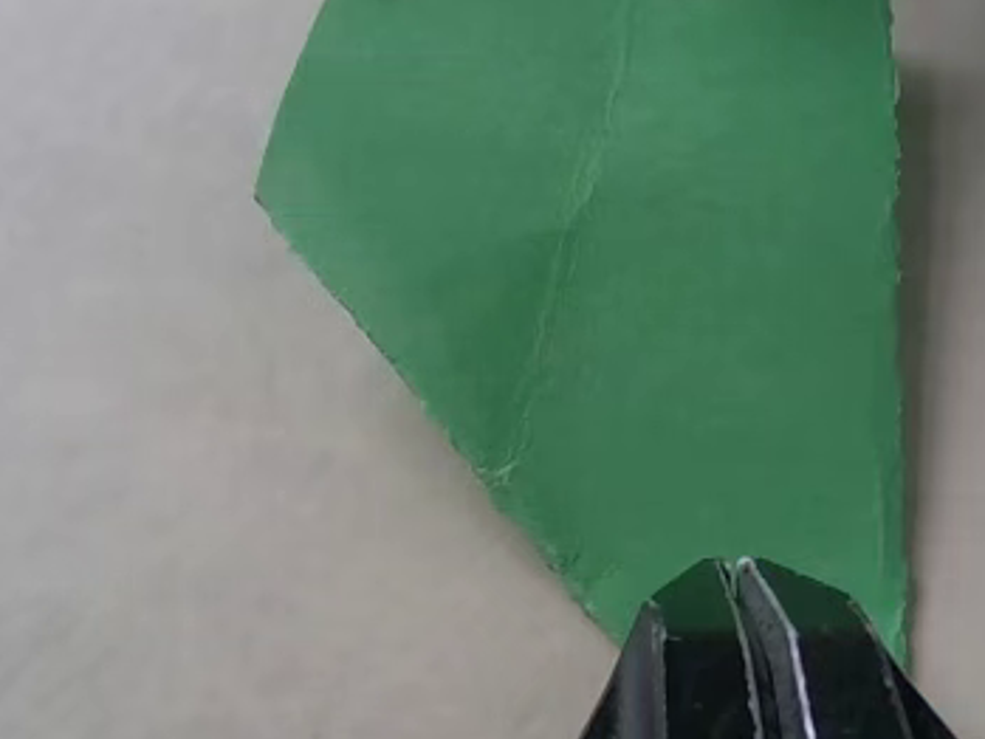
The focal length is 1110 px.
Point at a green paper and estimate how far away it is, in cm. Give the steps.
Location: (579, 159)
Edges: (308, 262), (892, 247)
Apparent span = √((892 − 308)² + (262 − 247)²) = 584 px
Actual span ≈ 6.7 cm
Distance from the camera = focal length × actual span ÷ apparent span = 1110 × 6.7 ÷ 584 = 12.7 cm
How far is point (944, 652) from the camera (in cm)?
10.3
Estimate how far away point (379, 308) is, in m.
0.118
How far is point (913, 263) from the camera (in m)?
0.136
